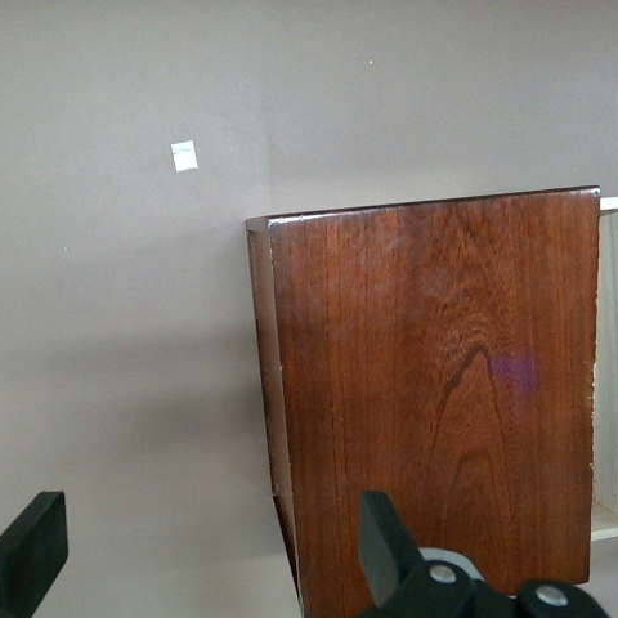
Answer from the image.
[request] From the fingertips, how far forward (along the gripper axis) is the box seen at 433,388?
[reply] Roughly 224 mm
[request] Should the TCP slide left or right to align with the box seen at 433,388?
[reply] Right
